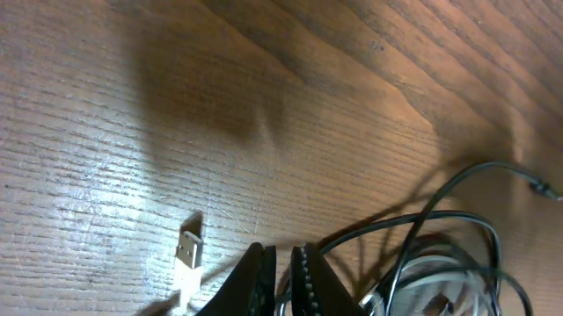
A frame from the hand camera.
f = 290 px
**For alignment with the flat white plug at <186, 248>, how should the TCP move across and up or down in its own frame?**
To center the flat white plug at <186, 248> on the tool axis, the gripper moves 4.5 cm to the left and 2.5 cm down.

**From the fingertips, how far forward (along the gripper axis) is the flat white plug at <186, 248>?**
The forward offset of the flat white plug at <186, 248> from the gripper's fingertips along the gripper's axis is 3.0 cm.

